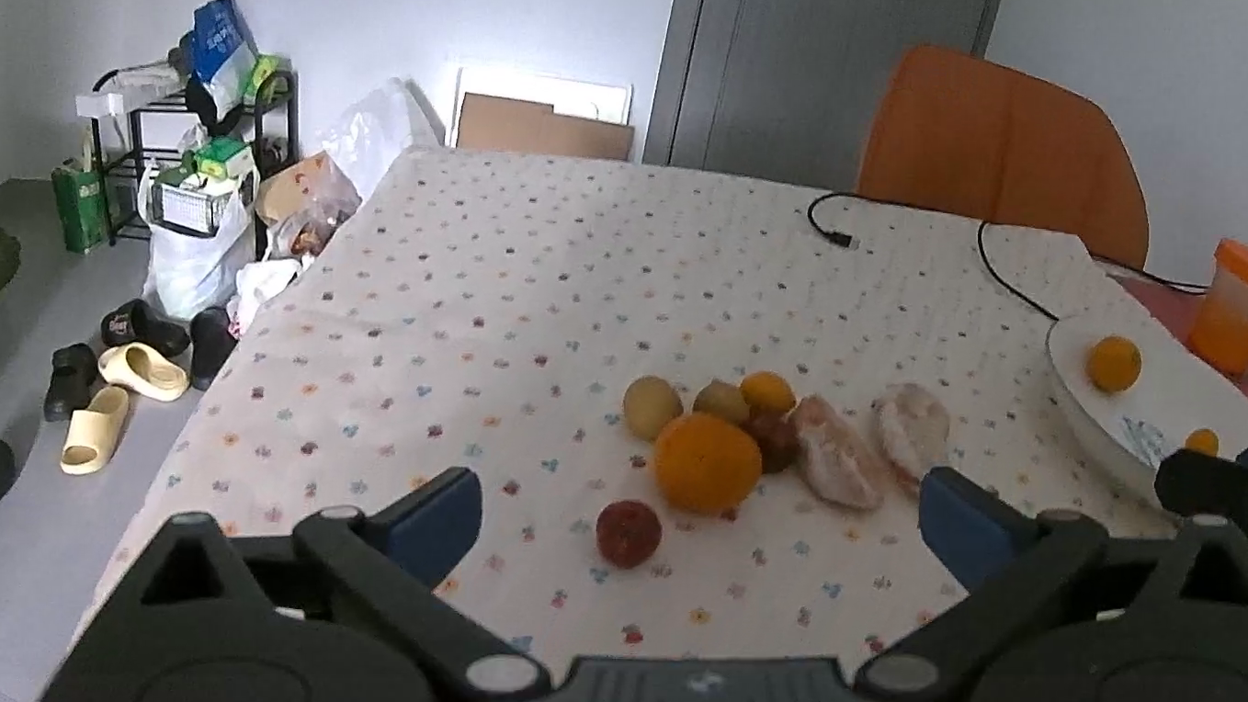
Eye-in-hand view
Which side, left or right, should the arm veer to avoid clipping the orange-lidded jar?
Left
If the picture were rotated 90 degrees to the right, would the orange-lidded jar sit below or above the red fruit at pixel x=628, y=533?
Below
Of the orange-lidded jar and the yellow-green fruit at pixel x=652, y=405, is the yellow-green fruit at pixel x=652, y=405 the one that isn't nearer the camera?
No
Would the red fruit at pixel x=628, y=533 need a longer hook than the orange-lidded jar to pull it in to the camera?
No
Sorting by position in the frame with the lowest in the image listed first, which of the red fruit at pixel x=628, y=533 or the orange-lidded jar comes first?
The red fruit
